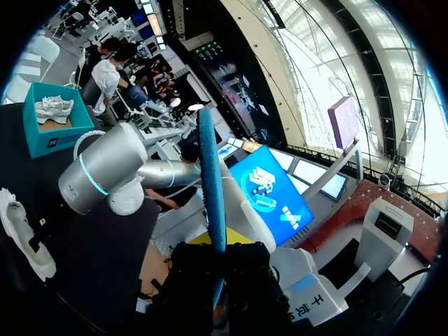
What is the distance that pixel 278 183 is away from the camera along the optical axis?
153.9cm

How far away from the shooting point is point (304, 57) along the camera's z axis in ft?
10.206

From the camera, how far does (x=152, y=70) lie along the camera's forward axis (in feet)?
12.352

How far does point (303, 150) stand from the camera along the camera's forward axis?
5.411 m

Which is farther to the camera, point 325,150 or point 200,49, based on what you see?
point 200,49

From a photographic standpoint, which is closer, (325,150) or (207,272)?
(207,272)

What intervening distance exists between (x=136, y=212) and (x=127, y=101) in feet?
5.536

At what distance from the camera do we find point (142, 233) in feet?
2.143

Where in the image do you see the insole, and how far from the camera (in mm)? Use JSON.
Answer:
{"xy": [212, 182], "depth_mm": 69}

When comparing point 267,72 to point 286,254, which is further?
point 267,72

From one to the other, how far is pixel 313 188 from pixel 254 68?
5.155 meters

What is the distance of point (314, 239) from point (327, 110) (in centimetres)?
194.2

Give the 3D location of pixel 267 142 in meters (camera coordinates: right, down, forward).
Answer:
(2.008, -1.313, 6.413)

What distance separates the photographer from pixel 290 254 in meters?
0.435

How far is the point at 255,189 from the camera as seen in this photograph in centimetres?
156.3

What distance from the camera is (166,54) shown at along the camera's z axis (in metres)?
4.897

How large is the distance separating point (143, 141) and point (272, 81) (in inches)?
191.19

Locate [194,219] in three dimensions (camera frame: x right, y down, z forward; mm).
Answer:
(-455, 788, 2317)
